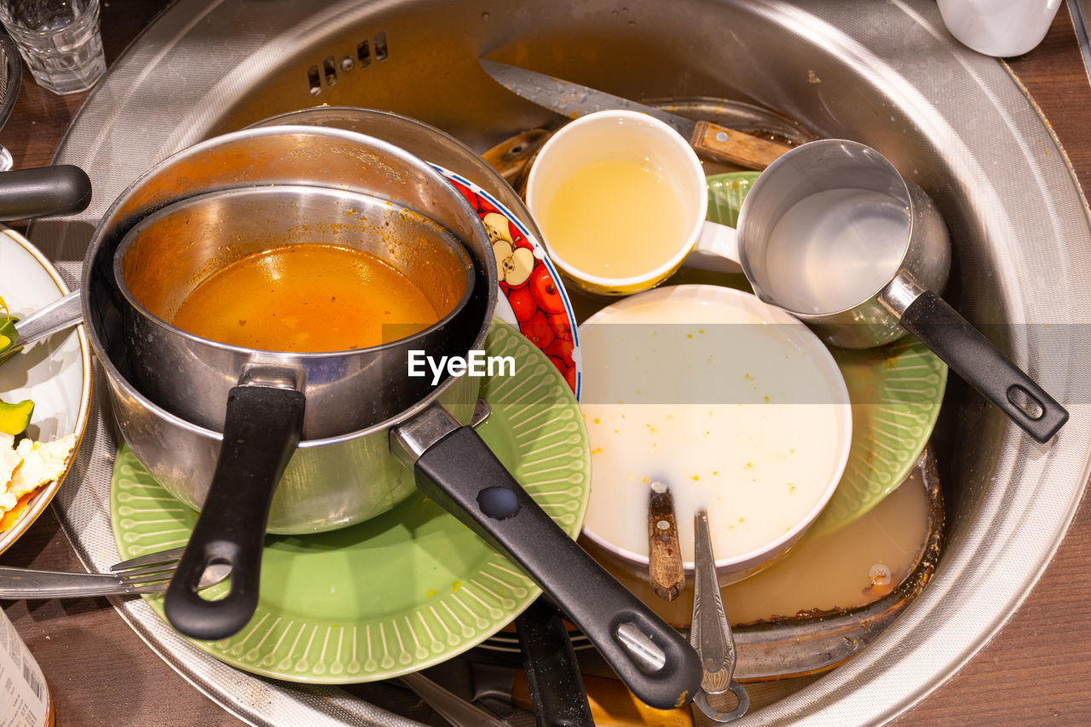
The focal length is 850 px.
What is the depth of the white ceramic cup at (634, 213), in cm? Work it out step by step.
Opposite edges: (541, 230), (735, 230)
Actual size: about 18.2 cm
Apparent size = 735 - 541 = 194 px
Depth = focal length * actual size / apparent size = 850 * 18.2 / 194 = 79.7 cm
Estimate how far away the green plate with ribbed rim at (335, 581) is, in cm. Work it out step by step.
Opposite edges: (118, 554), (577, 403)
Actual size: about 31.3 cm
Apparent size = sqrt((577 - 118)^2 + (554 - 403)^2) = 483 px
Depth = focal length * actual size / apparent size = 850 * 31.3 / 483 = 55.1 cm
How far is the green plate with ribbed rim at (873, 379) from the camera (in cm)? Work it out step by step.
Opposite edges: (731, 173), (838, 529)
Actual size: about 33.2 cm
Apparent size = sqrt((838 - 731)^2 + (529 - 173)^2) = 372 px
Depth = focal length * actual size / apparent size = 850 * 33.2 / 372 = 75.9 cm
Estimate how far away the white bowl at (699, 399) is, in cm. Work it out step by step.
Opposite edges: (722, 287), (724, 585)
Actual size: about 26.5 cm
Apparent size = sqrt((724 - 722)^2 + (585 - 287)^2) = 298 px
Depth = focal length * actual size / apparent size = 850 * 26.5 / 298 = 75.6 cm
